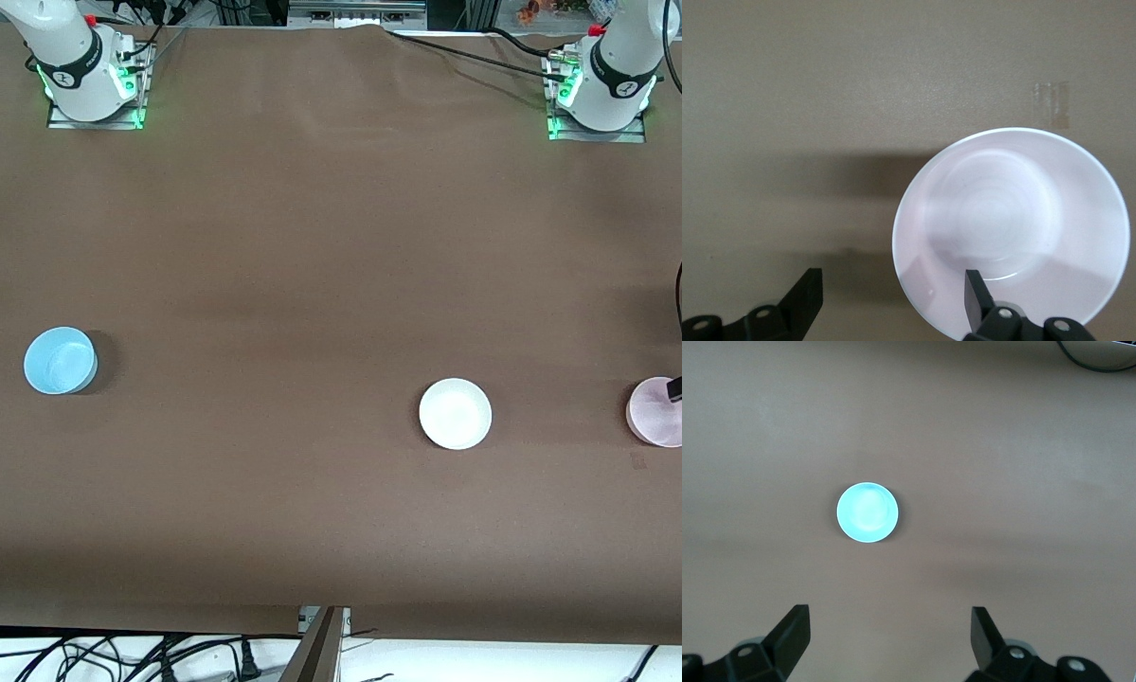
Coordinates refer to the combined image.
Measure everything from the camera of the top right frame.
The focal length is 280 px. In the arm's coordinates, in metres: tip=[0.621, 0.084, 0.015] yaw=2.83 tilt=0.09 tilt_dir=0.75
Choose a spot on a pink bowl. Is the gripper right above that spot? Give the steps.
Pink bowl: at (1012, 229)
Spot straight below the gripper: (898, 256)
Error right in the picture ≈ 0.077 m
Error up in the picture ≈ 0.021 m
Picture right, in the arm's axes = (cos(yaw), sin(yaw)) = (cos(2.83), sin(2.83)) = (-0.952, 0.307)
Picture up, in the arm's axes = (-sin(yaw), cos(yaw)) = (-0.307, -0.952)
Move = error right · picture right + error up · picture up = 0.077 · (-0.952, 0.307) + 0.021 · (-0.307, -0.952) = (-0.080, 0.004) m
Goal = tip + move = (0.621, 0.084) + (-0.080, 0.004) = (0.541, 0.088) m
Distance to move = √((-0.080)² + 0.004²) = 0.080 m
Lined up (within 0.02 m)? 0.080 ≥ 0.02, so no
